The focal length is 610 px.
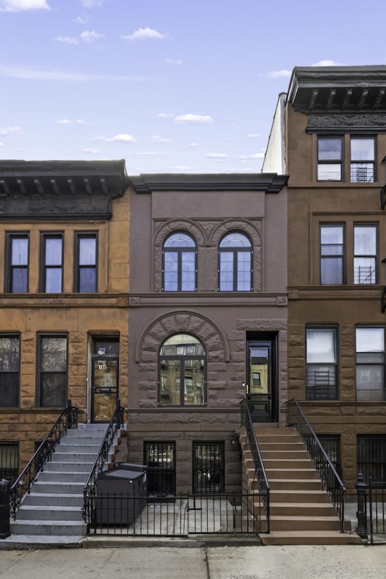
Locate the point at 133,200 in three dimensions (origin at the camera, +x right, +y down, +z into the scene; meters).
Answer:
(-1.81, -2.70, 18.40)

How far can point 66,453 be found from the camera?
15342 mm

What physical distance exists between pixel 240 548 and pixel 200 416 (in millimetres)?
6132

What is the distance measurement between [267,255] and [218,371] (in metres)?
3.74

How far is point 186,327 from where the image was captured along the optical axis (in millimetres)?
17842

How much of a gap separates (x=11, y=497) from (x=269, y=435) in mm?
6755

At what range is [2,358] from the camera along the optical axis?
18.1 metres

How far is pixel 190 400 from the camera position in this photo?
58.2 feet

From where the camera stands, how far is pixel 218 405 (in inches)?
689

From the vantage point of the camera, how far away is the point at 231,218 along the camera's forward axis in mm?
18201

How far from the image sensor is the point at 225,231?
59.7 feet

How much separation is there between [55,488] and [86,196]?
8638 millimetres

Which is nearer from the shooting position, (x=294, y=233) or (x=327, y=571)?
(x=327, y=571)

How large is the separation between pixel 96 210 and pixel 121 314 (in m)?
3.26

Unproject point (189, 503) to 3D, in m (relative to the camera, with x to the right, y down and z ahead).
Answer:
(-0.09, 5.73, 16.11)

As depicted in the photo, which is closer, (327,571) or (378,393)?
(327,571)

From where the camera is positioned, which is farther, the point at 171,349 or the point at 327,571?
the point at 171,349

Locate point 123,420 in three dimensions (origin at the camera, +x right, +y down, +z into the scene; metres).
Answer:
(-2.02, 3.79, 17.44)

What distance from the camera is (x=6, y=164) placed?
17.8 metres

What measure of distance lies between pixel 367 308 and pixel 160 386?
6544 mm

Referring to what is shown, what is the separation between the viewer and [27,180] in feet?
58.6
